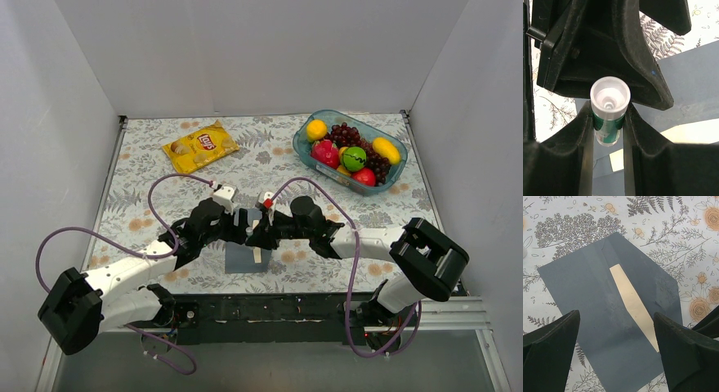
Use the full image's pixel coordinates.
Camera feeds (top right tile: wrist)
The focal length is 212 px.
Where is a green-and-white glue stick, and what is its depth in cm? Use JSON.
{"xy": [610, 98], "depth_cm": 10.7}
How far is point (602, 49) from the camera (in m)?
0.102
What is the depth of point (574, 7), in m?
0.064
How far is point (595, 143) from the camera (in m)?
0.078
